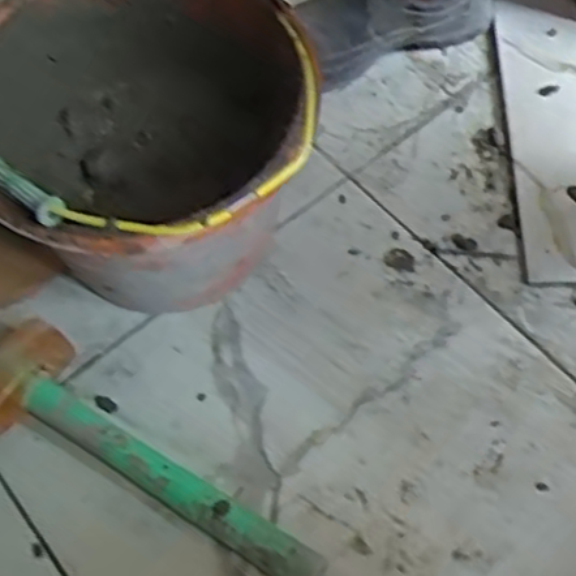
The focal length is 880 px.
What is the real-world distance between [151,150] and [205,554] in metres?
0.347

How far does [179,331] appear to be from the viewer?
0.777 meters

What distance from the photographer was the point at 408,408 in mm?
721

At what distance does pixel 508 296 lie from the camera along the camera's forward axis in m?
0.763

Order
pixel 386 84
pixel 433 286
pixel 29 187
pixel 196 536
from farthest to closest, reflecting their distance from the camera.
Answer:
1. pixel 386 84
2. pixel 433 286
3. pixel 196 536
4. pixel 29 187

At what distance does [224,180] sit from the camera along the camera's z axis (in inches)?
32.85

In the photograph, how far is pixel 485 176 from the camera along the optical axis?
0.825 m

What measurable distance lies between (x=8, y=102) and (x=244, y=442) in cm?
33.7

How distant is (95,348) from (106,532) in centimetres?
15.5

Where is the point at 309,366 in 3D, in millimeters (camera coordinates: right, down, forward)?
(18, 66, 739)

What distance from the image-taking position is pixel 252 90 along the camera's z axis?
82.0 cm

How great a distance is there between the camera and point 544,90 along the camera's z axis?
0.860 metres

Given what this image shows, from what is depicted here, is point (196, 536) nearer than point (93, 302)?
Yes

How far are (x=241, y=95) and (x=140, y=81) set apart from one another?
10.8 cm

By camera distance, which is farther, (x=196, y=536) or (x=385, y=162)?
(x=385, y=162)

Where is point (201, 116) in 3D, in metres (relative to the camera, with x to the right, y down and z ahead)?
(-0.079, -0.158, 0.802)

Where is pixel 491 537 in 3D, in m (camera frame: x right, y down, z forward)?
(0.154, 0.188, 0.665)

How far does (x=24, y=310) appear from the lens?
0.766 metres

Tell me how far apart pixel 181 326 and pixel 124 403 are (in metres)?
0.083

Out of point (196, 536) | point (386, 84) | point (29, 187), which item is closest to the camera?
point (29, 187)

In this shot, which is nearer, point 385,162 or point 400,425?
point 400,425

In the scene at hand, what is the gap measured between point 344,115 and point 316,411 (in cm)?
30.8

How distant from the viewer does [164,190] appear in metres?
0.800
